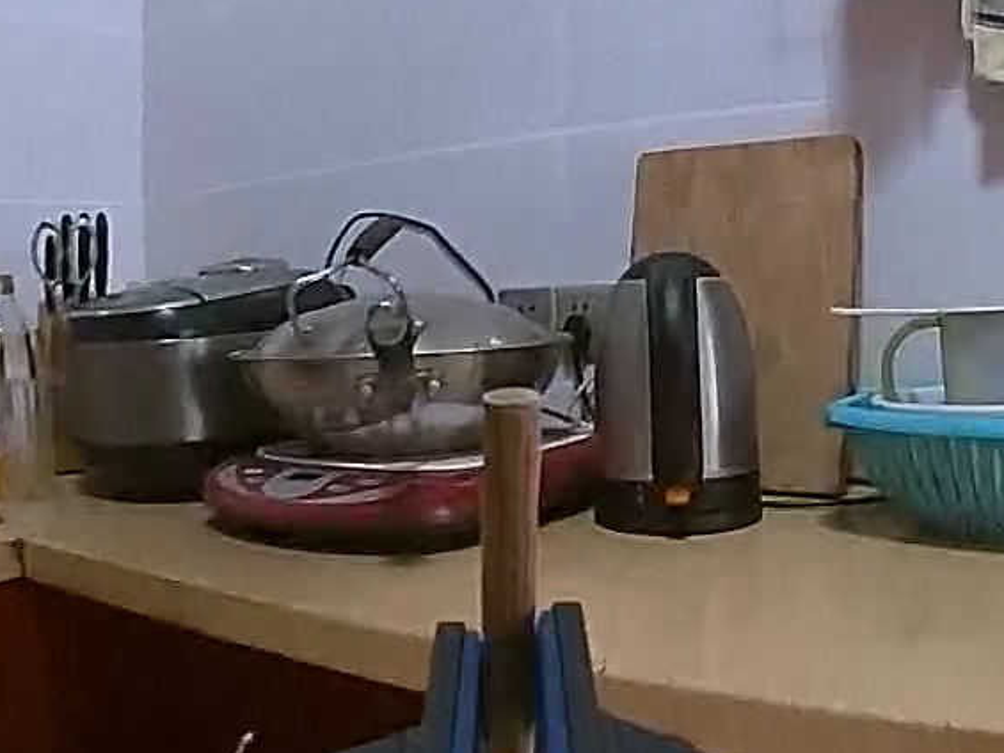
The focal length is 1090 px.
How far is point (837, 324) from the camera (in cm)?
100.8
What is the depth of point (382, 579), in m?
0.798
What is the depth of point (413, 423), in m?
0.942
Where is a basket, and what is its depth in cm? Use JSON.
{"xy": [951, 471], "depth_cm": 76.0}
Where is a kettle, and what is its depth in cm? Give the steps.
Location: (674, 398)
Edges: (596, 394), (754, 394)
Apparent size = 754 − 596 = 158 px
Real size ≈ 13.3 cm
Distance from the camera = focal length × real size / apparent size = 1090 × 13.3 / 158 = 91.8 cm
